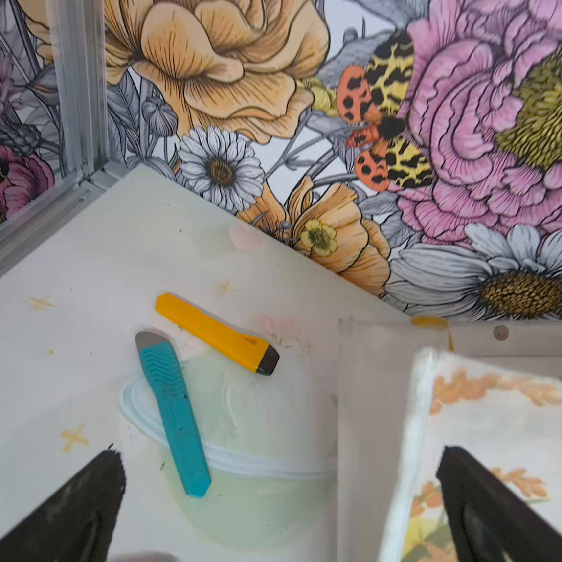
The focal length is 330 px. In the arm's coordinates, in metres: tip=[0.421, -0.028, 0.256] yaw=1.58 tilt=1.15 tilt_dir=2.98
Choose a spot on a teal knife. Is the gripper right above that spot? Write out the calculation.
Teal knife: at (156, 353)
Going straight down, the gripper lands at: (182, 525)
Error right in the picture ≈ -0.052 m
Error up in the picture ≈ 0.131 m
Picture right, in the arm's axes = (cos(yaw), sin(yaw)) = (cos(1.58), sin(1.58)) = (-0.009, 1.000)
Picture up, in the arm's axes = (-sin(yaw), cos(yaw)) = (-1.000, -0.009)
Move = error right * picture right + error up * picture up = -0.052 * (-0.009, 1.000) + 0.131 * (-1.000, -0.009) = (-0.131, -0.053) m
New position = tip + move = (0.421, -0.028) + (-0.131, -0.053) = (0.290, -0.081) m
Distance to move = sqrt((-0.131)^2 + (-0.053)^2) = 0.141 m
Lined up (within 0.02 m)? 0.141 >= 0.02, so no
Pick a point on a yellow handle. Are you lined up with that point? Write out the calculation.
Yellow handle: at (244, 349)
Going straight down, the gripper lands at: (182, 525)
Error right in the picture ≈ 0.037 m
Error up in the picture ≈ 0.151 m
Picture right, in the arm's axes = (cos(yaw), sin(yaw)) = (cos(1.58), sin(1.58)) = (-0.009, 1.000)
Picture up, in the arm's axes = (-sin(yaw), cos(yaw)) = (-1.000, -0.009)
Move = error right * picture right + error up * picture up = 0.037 * (-0.009, 1.000) + 0.151 * (-1.000, -0.009) = (-0.151, 0.036) m
New position = tip + move = (0.421, -0.028) + (-0.151, 0.036) = (0.270, 0.008) m
Distance to move = sqrt((-0.151)^2 + 0.036^2) = 0.155 m
Lined up (within 0.02 m)? 0.155 >= 0.02, so no
